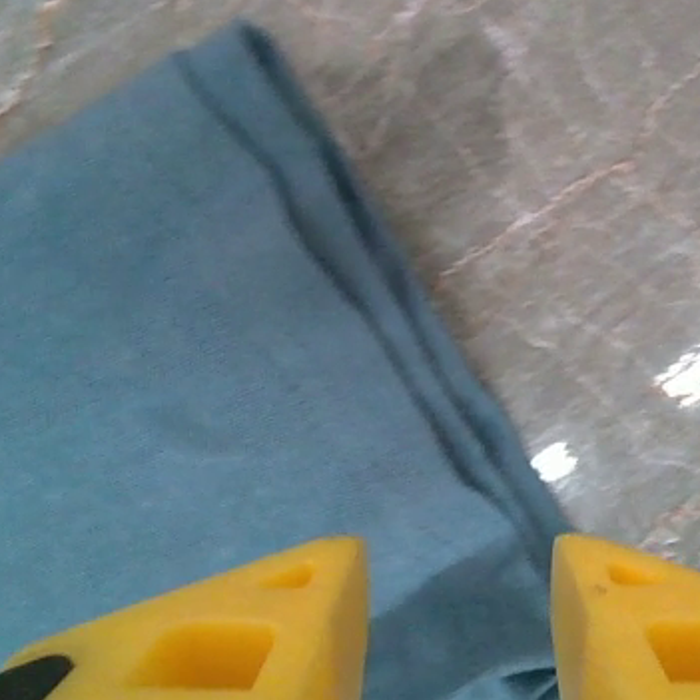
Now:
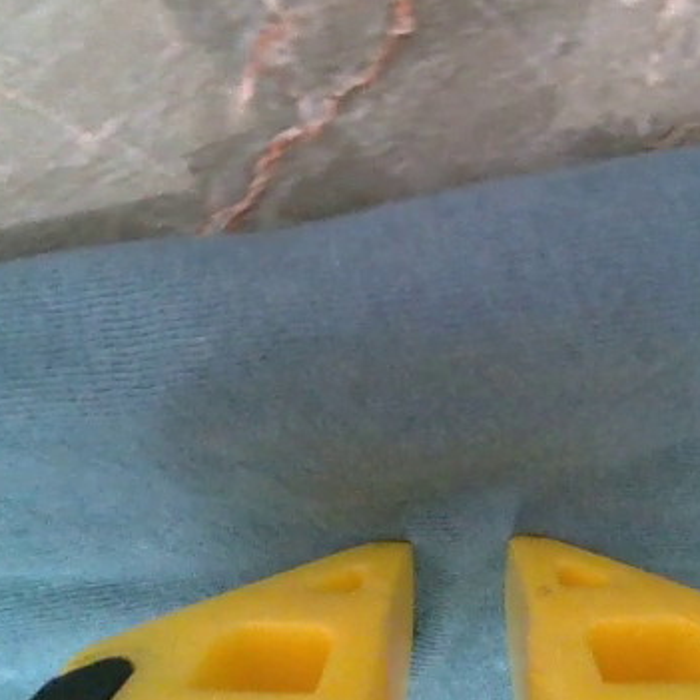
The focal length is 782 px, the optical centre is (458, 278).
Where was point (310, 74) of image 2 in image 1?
[1, 77]
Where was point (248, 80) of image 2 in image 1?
out of view
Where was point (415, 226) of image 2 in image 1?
[67, 145]
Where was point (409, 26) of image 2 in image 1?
[47, 41]
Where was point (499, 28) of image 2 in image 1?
[94, 33]
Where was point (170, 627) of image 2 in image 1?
on the gripper
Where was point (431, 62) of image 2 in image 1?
[63, 58]
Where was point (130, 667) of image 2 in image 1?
on the gripper
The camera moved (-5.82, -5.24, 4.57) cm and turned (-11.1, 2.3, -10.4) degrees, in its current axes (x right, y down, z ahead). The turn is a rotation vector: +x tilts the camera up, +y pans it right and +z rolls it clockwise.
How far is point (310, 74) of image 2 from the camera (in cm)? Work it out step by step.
In image 1: (1, 77)
Lens distortion: small
Corrected for the turn = (1, 77) rotated by (11.1, -2.3, 10.4) degrees = (-20, -197)
Disparity in x = -20 − 310 = -330 px
Pixels from centre = -20 − 458 = -478 px
Depth = (focal length × move right − pixels from centre × move ahead) ÷ disparity = (782 × (-5.82) − (-478) × 4.57) ÷ (-330) = (-4551.24 − (-2184.46)) ÷ (-330) = -2366.78 ÷ (-330) = 7.2 cm
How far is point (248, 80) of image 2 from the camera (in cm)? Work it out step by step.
In image 1: out of view, so can't triangulate
Depth ≈ 7.0 cm
